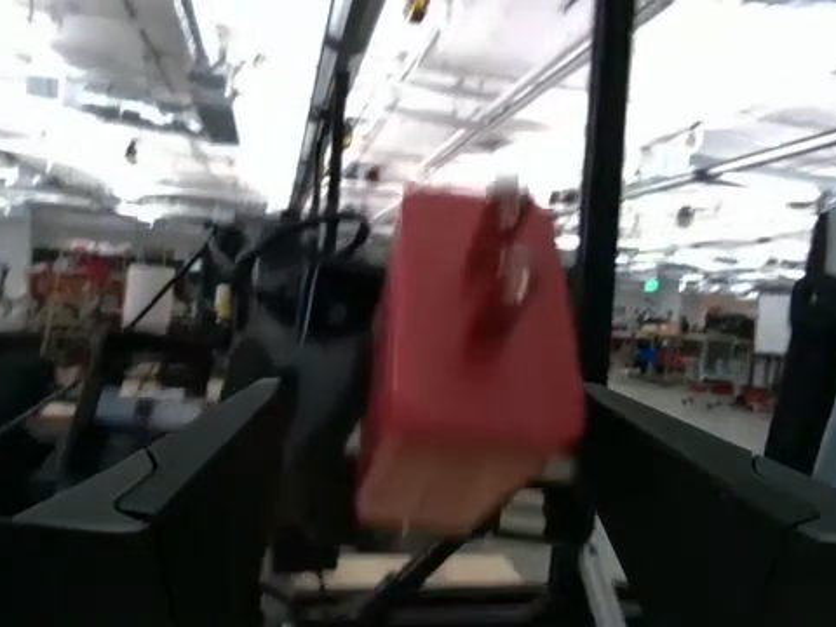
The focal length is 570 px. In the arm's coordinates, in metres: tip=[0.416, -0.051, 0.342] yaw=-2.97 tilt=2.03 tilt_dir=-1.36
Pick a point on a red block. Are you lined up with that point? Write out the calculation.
Red block: at (476, 385)
Going straight down, the gripper lands at: (424, 509)
Error right in the image ~ 0.004 m
Error up in the image ~ -0.027 m, after correcting for the viewing angle (in raw pixels, the point is above the landing spot)
Image right, in the arm's axes = (cos(yaw), sin(yaw)) = (cos(-2.97), sin(-2.97)) = (-0.985, -0.171)
Image up, in the arm's axes = (-sin(yaw), cos(yaw)) = (0.171, -0.985)
Move = error right * image right + error up * image up = 0.004 * (-0.985, -0.171) + (-0.027) * (0.171, -0.985) = (-0.009, 0.026) m
Target = tip + move = (0.416, -0.051) + (-0.009, 0.026) = (0.407, -0.025) m
Distance to move = sqrt((-0.009)**2 + 0.026**2) = 0.028 m
Lined up (within 0.02 m)? 0.028 >= 0.02, so no
